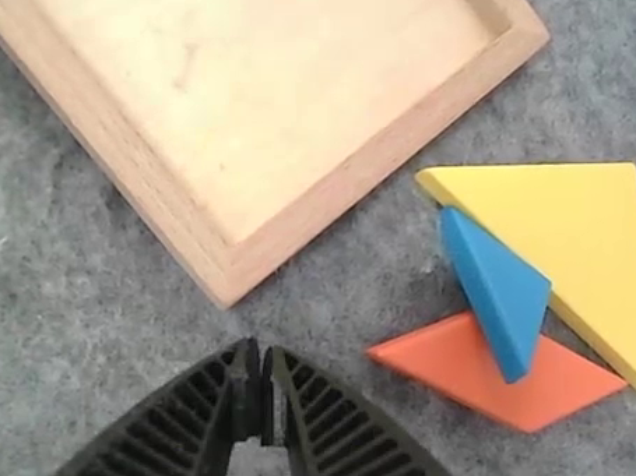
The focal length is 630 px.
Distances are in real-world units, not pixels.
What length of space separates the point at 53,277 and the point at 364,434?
0.080 metres

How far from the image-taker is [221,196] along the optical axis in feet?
0.502

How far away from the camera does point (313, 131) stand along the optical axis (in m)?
0.164

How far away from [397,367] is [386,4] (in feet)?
0.322

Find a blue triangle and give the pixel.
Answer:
[494,292]

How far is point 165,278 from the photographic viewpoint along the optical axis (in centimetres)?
14.9

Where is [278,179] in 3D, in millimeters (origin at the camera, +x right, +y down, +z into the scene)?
(-10, -15, 159)

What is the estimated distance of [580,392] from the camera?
0.173 metres

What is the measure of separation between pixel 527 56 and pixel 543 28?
1.1cm

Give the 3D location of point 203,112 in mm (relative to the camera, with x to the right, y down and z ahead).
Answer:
(-28, -31, 156)

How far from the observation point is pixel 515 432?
17.2 cm

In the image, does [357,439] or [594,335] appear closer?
[357,439]

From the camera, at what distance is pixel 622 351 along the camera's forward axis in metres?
0.178

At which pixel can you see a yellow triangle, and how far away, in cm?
[577,247], 17.7 cm

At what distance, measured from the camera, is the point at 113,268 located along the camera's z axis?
14.5cm

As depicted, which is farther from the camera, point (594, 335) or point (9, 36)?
point (594, 335)

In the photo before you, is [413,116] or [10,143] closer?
[10,143]

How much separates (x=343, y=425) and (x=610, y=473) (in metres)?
0.112

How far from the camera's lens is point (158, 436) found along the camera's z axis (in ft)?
0.327
